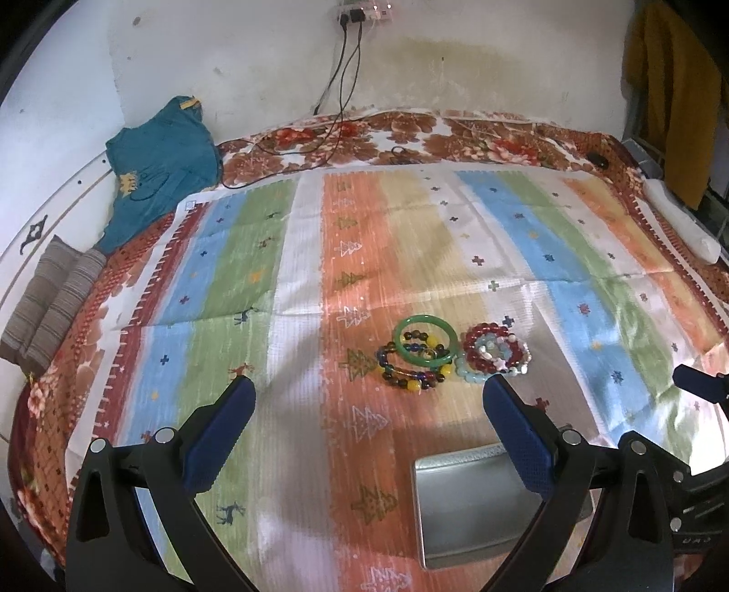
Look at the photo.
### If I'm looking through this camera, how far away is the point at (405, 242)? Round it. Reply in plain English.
The point at (405, 242) appears at a camera distance of 17 in.

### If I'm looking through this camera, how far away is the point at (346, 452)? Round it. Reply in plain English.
The point at (346, 452) appears at a camera distance of 9 in.

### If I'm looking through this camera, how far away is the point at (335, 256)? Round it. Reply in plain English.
The point at (335, 256) appears at a camera distance of 16 in.

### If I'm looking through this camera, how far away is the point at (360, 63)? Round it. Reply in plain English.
The point at (360, 63) appears at a camera distance of 26 in.

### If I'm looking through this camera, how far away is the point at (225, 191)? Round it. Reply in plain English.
The point at (225, 191) appears at a camera distance of 24 in.

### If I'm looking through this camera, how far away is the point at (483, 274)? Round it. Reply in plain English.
The point at (483, 274) appears at a camera distance of 15 in.

